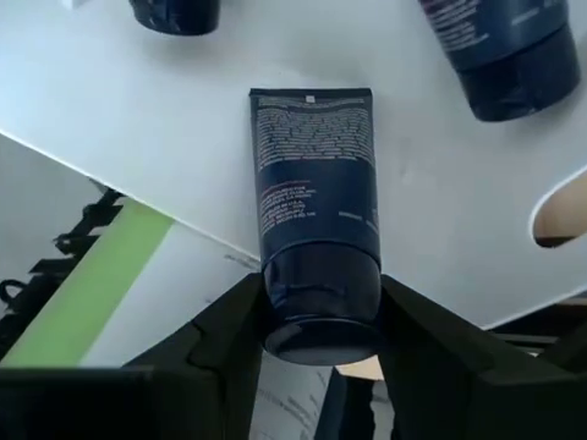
what depth is the spot at (98,66) at
(Unit: inches) Round it. Spell it out.
four inches
What's the depth to the spot at (257,253)? (Unit: inches) Round it. Spell it out.
five inches
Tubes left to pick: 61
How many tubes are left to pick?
There are 61 tubes left to pick.
the flat dark navy tube at (316,183) further from lens than the spot at (475,357)
Write 1 for yes and 0 for no.
1
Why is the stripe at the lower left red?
It isn't red; it's green.
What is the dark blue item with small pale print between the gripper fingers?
It is a squeeze tube with a cap.
i need the depth for the spot at (77,91)
(Unit: inches) Round it. Spell it out.
four inches
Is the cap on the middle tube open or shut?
Shut.
